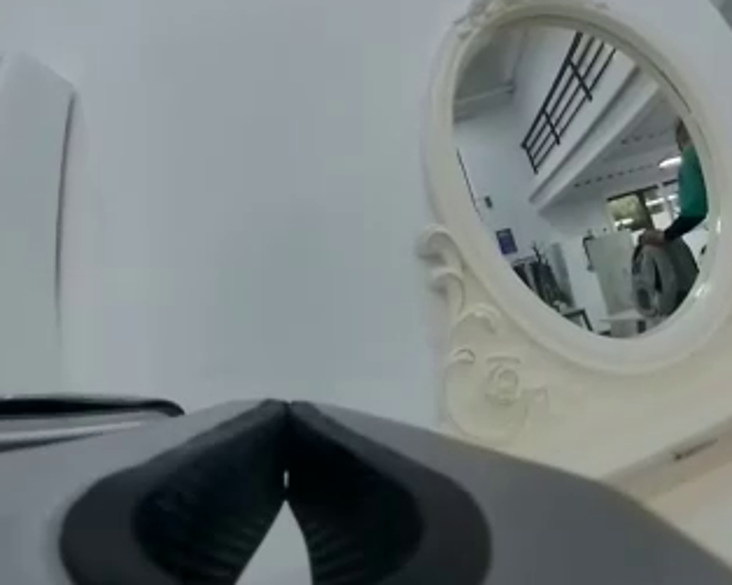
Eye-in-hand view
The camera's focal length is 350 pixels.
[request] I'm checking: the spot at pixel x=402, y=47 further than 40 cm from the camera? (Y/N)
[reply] Y.
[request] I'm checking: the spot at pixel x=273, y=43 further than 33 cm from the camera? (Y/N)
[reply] Y.
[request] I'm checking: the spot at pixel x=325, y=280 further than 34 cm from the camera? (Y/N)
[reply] Y.
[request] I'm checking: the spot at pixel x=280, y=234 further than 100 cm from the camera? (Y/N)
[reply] N.
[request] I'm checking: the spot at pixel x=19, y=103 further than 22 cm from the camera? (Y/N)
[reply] Y.
